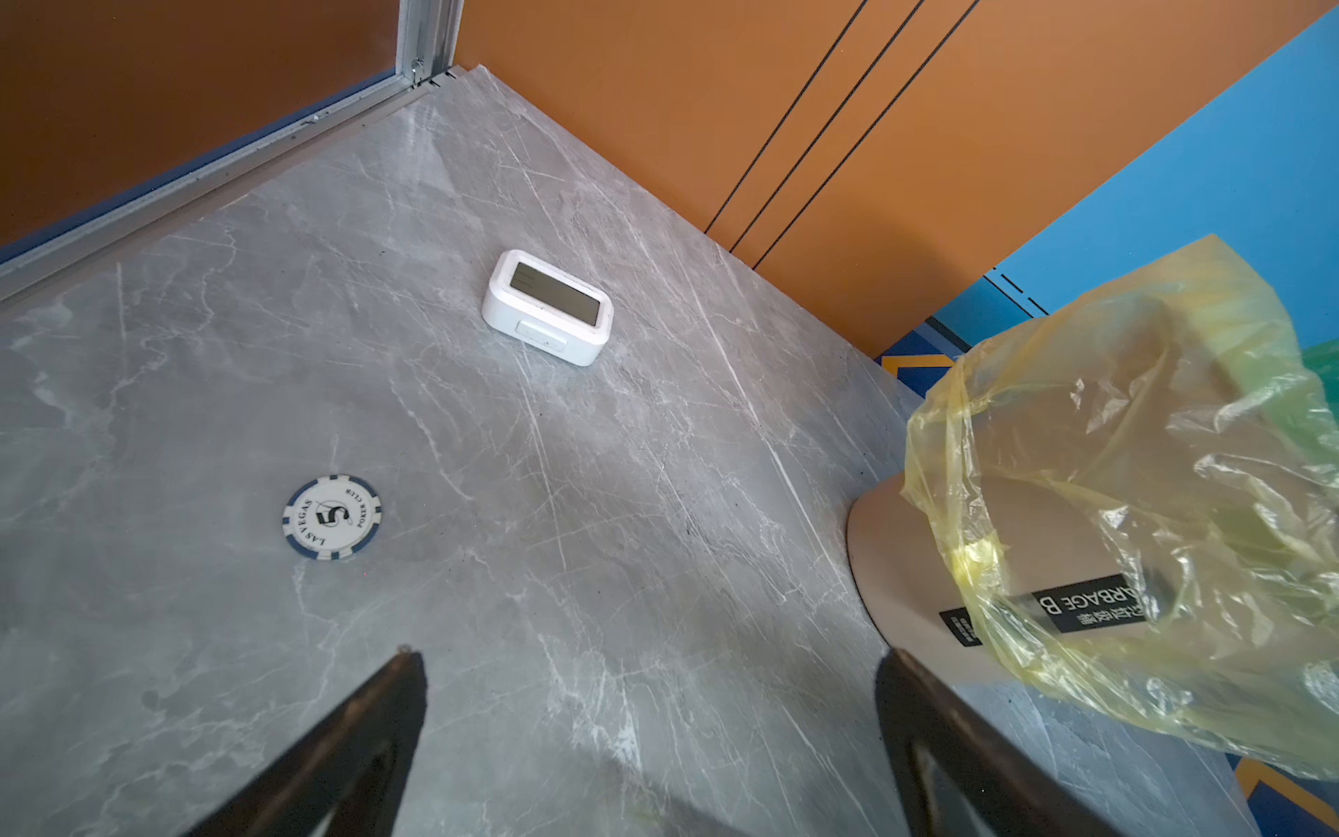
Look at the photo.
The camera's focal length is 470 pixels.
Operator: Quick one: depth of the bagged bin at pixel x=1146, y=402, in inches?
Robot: ~8.7 in
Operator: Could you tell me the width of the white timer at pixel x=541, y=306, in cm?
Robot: ~5.8 cm
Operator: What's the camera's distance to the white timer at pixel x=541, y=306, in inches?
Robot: ~12.7 in
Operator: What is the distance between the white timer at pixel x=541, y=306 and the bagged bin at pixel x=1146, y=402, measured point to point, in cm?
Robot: ~33.2 cm
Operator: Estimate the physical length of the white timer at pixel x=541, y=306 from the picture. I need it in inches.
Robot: ~3.4 in
